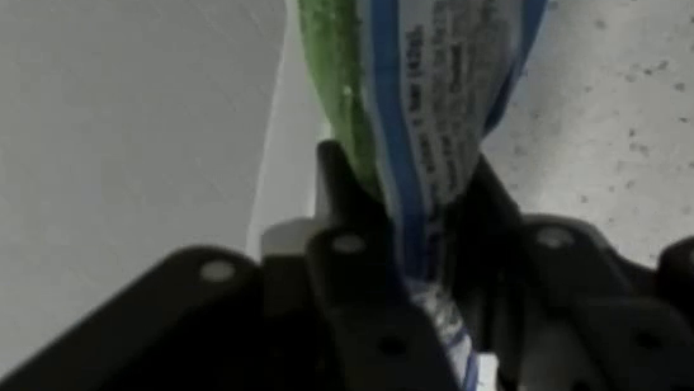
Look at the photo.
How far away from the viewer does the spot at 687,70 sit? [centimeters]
25.2

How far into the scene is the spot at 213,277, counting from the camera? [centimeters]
12.0

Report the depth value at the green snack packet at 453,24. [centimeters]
13.8

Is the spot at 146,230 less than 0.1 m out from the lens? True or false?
False.

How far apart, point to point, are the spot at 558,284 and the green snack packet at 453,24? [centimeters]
4.2

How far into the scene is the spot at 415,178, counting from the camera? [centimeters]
14.5

